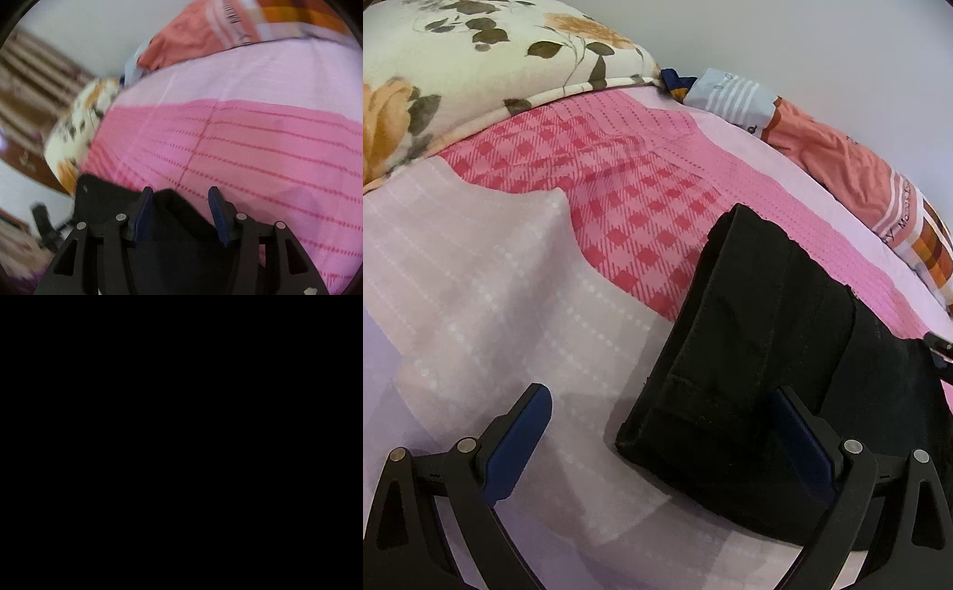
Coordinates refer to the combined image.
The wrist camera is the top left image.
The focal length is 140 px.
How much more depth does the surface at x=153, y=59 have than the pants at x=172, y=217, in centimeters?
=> 21.9
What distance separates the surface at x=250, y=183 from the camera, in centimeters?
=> 10.6
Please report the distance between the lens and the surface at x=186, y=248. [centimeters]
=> 10.3
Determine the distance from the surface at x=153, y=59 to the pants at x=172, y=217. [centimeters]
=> 41.6
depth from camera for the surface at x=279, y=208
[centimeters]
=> 8.1
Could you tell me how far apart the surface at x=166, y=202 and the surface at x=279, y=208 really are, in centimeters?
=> 10.6
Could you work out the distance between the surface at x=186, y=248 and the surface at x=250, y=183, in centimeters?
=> 7.8
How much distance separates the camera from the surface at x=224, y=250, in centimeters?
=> 8.9
